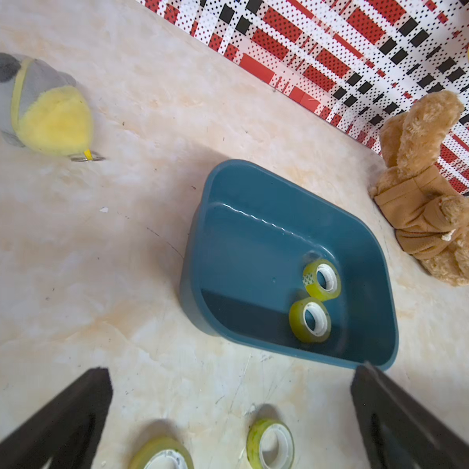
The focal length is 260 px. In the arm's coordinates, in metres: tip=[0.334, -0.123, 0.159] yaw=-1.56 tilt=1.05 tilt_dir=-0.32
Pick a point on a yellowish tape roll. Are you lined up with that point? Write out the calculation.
Yellowish tape roll: pixel (269, 445)
Where the gripper would land, going straight down: (139, 381)
Gap right in the image ≈ 0.125 m
Gap up in the image ≈ -0.049 m
Image right, in the arm's axes = (cos(yaw), sin(yaw)) = (cos(-1.56), sin(-1.56)) = (0.011, -1.000)
Image up, in the arm's axes = (-sin(yaw), cos(yaw)) = (1.000, 0.011)
Move = gap right × image right + gap up × image up = 0.125 × (0.011, -1.000) + (-0.049) × (1.000, 0.011) = (-0.048, -0.126) m
New position = tip + move = (0.334, -0.123) + (-0.048, -0.126) = (0.286, -0.249) m
Length of the move = √((-0.048)² + (-0.126)²) = 0.135 m
Lined up (within 0.02 m)? 0.135 ≥ 0.02, so no
